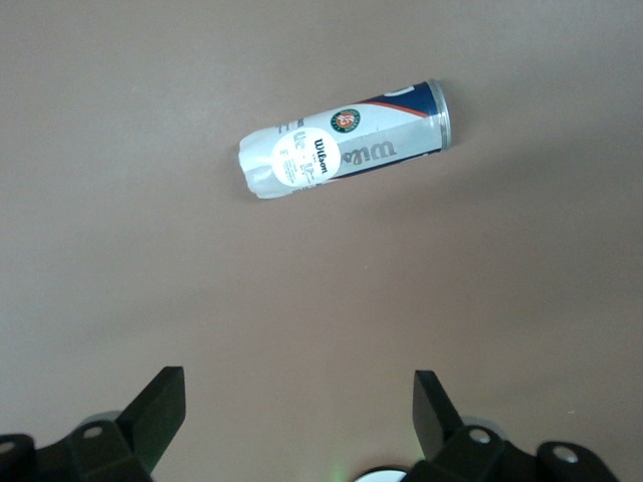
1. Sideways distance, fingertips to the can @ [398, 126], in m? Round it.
0.08 metres to the right
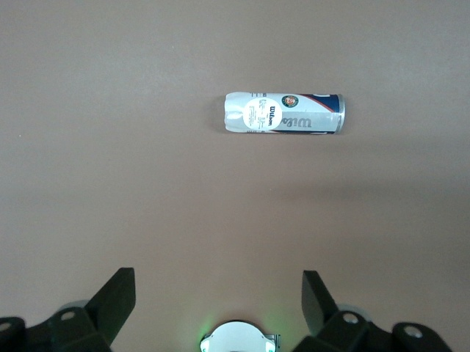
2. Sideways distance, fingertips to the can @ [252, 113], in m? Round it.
0.04 metres to the right
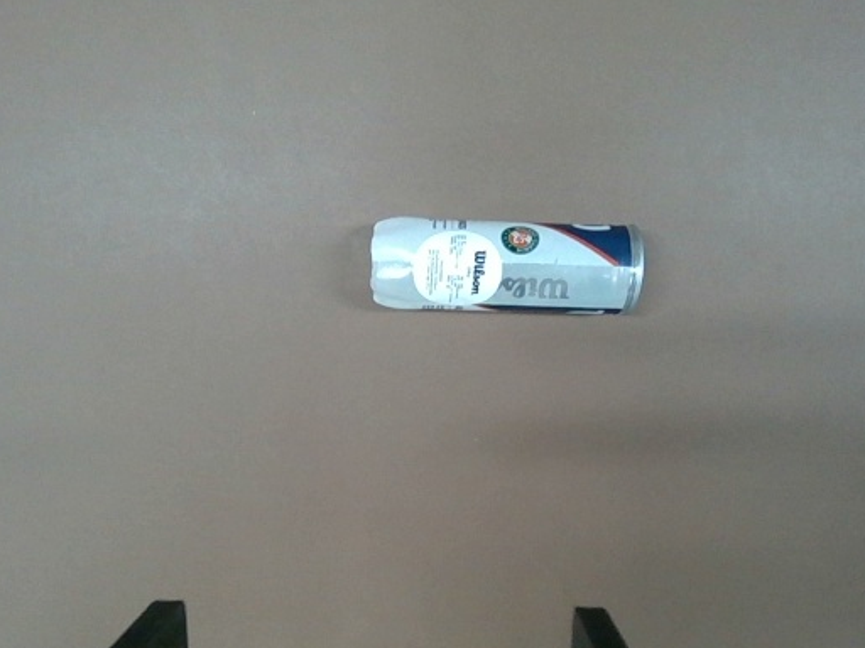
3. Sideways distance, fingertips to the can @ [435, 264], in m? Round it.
0.02 metres to the right
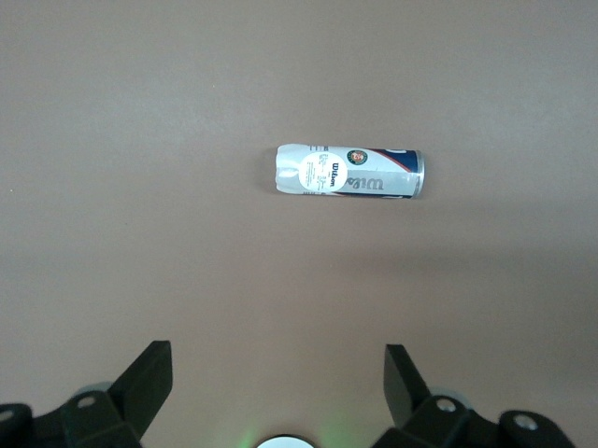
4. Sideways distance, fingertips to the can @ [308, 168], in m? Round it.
0.02 metres to the right
